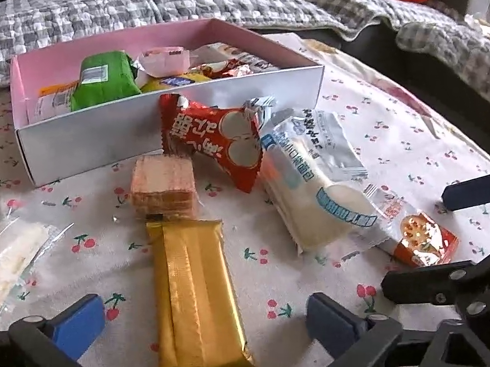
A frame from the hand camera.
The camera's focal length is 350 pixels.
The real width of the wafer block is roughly 3.5 cm.
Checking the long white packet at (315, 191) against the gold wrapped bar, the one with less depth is the gold wrapped bar.
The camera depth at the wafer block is 18.5 cm.
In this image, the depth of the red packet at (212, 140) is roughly 20.4 cm.
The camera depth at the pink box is 21.8 cm.
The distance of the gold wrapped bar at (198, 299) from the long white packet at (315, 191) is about 8.7 cm.
